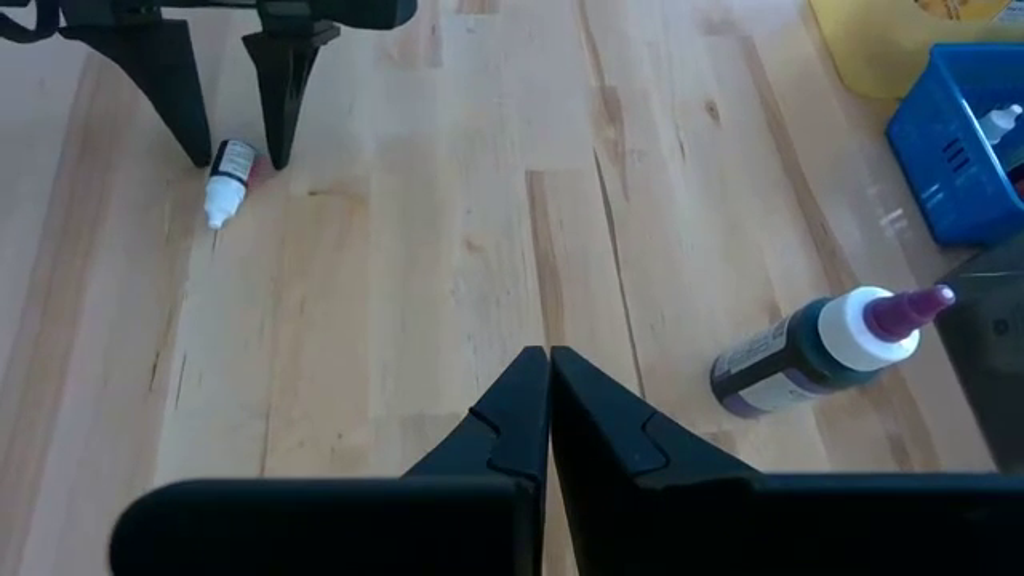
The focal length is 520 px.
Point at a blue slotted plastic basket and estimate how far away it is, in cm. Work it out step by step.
Position in the image: (976, 218)
Endpoints: (955, 45), (955, 244)
Size in pixels = 244 - 45 = 199 px
Physical size: about 11.3 cm
Distance from the camera = focal length * physical size / size in pixels = 520 * 11.3 / 199 = 29.5 cm
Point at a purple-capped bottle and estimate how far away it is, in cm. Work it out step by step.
Position in the image: (820, 354)
Endpoints: (819, 299), (847, 388)
Size in pixels = sqrt((847 - 819)^2 + (388 - 299)^2) = 93 px
Physical size: about 3.4 cm
Distance from the camera = focal length * physical size / size in pixels = 520 * 3.4 / 93 = 19.0 cm
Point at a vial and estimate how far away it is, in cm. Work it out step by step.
Position in the image: (236, 157)
Endpoints: (213, 229), (241, 141)
Size in pixels = sqrt((241 - 213)^2 + (229 - 141)^2) = 92 px
Physical size: about 4.9 cm
Distance from the camera = focal length * physical size / size in pixels = 520 * 4.9 / 92 = 27.7 cm
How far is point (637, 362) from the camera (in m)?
0.263
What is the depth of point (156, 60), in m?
0.247
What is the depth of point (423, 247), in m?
0.278
